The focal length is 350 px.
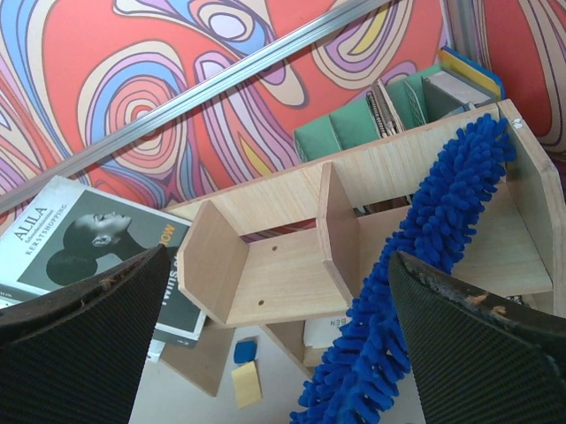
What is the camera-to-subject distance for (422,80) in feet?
2.092

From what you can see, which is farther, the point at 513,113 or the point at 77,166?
the point at 77,166

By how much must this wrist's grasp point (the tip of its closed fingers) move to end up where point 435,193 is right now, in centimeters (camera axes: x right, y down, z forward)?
(14.3, -3.8, 17.3)

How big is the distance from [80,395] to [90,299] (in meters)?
0.023

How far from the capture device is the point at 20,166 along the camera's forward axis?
777 mm

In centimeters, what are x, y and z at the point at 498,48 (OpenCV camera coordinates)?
(34.3, -26.6, 54.9)

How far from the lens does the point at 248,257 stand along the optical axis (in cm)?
54.9

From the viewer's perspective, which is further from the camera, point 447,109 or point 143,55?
point 143,55

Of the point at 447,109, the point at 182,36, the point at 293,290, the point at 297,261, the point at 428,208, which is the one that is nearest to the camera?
the point at 428,208

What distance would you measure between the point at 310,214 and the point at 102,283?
0.401 m

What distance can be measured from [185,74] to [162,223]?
12.88 inches

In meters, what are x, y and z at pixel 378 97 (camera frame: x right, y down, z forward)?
(0.174, -0.214, 0.632)

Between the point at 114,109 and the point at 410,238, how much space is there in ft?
2.139

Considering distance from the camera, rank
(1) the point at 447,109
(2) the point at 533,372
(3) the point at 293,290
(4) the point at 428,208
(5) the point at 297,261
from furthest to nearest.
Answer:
1. (1) the point at 447,109
2. (5) the point at 297,261
3. (3) the point at 293,290
4. (4) the point at 428,208
5. (2) the point at 533,372

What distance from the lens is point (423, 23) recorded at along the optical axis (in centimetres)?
62.6

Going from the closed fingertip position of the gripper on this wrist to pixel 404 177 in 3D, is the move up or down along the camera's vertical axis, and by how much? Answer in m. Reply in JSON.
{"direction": "up", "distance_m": 0.063}

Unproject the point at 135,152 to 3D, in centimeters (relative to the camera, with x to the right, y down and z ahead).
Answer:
(-32.4, -14.1, 77.4)

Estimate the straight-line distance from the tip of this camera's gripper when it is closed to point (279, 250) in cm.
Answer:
37.5

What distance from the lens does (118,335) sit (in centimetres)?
10.4

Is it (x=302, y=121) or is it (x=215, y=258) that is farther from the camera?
(x=302, y=121)

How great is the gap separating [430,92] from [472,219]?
1.292 feet

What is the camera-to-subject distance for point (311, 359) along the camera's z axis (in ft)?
1.697

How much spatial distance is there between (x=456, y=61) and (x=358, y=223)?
348 mm

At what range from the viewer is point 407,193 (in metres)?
0.437

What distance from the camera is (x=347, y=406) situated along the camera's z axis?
0.830 ft

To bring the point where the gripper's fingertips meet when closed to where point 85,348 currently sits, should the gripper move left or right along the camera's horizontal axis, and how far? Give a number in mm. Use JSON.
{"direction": "left", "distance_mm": 48}

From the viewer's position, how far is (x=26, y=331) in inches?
2.64
